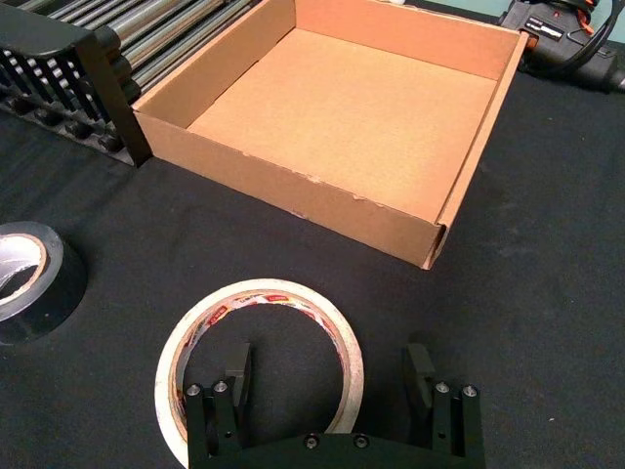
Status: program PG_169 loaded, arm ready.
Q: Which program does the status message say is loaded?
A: PG_169
Q: From where this photo was taken, how far away is the spot at [194, 259] in mm? Answer in a sentence.
A: I'd estimate 216 millimeters.
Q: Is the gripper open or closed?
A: It is open.
Q: What's the distance to the white tape seen at [258, 365] from the camera position in mm? Answer in a sentence.
A: It's 181 millimeters away.
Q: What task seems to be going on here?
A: The gripper seems to be about to pick up a roll of tape, perhaps to put it in the cardboard box.
Q: Now find how far the white tape seen at [258, 365] is from the spot at [194, 259]. Give it in mm. Tell me briefly.
A: 72 millimeters or so.
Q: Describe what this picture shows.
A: A black gripper is over a roll of tape on a dark surface, with an open cardboard box, a dark roll of tape and a set of metal rollers nearby.
